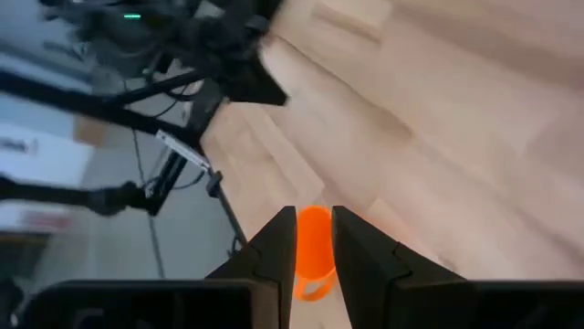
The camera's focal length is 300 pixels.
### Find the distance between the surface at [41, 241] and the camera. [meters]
4.561 m

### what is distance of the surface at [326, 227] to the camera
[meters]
0.360 m

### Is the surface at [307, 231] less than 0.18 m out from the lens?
no

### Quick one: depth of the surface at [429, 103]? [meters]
0.375 m

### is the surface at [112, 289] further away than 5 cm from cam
no

